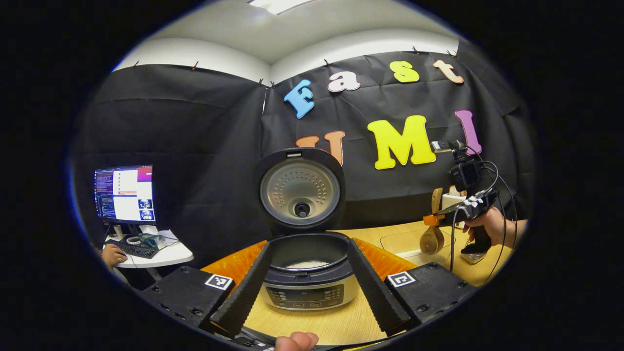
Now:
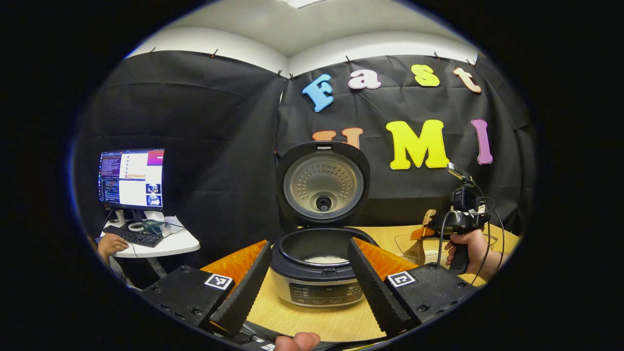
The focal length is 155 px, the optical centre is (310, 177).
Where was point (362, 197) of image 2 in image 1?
[340, 200]
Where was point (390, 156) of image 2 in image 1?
[374, 156]
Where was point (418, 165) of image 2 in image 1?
[403, 162]
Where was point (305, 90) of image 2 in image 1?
[286, 98]
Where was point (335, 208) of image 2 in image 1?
[314, 214]
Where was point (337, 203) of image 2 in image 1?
[315, 208]
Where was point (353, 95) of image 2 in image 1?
[333, 98]
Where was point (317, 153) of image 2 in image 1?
[288, 161]
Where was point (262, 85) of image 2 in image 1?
[244, 95]
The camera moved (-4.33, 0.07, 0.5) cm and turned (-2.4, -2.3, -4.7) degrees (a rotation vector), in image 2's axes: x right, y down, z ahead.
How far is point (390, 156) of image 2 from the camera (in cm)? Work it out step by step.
In image 1: (374, 156)
Lens distortion: too large to triangulate
Depth ~ 69.2 cm
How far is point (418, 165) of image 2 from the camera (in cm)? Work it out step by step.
In image 1: (403, 162)
Lens distortion: too large to triangulate
Depth ~ 61.9 cm
